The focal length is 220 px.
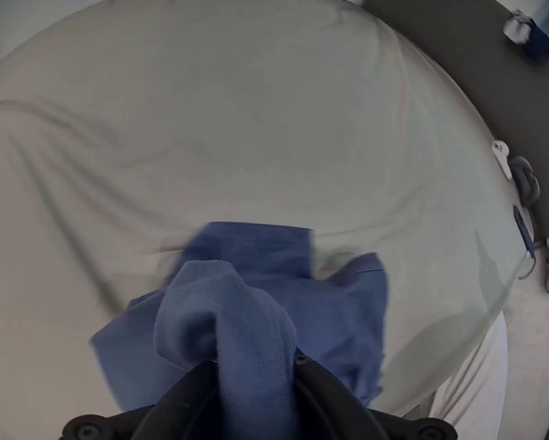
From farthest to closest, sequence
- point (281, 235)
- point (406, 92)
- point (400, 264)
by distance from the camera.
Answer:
point (406, 92), point (400, 264), point (281, 235)

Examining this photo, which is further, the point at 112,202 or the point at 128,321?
the point at 112,202

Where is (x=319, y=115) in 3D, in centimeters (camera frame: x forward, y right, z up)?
(28.0, 6.1, 14.2)

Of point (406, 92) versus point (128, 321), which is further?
point (406, 92)

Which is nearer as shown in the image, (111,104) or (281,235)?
(281,235)

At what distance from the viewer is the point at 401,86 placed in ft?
1.31

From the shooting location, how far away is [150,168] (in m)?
0.20

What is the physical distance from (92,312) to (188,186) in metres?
0.15

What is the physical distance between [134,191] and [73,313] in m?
0.13

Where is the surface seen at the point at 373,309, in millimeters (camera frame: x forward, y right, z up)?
(172, 88, -75)

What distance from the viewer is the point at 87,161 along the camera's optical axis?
187 millimetres

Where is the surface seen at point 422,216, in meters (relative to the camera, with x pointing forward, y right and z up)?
(0.260, 0.199, 0.011)

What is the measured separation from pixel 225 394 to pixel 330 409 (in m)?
0.04

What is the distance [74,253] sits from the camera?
0.15 m

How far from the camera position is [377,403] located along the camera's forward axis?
0.545 ft

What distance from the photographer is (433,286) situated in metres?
0.23

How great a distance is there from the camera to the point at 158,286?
161 millimetres

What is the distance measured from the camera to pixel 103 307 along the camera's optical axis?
142mm

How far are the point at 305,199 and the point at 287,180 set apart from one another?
27 mm

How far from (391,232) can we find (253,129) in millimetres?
198

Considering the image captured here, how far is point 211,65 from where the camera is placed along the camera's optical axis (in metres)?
0.28

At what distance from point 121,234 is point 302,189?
0.596ft

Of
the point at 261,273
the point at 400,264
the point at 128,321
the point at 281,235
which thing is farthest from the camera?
the point at 400,264
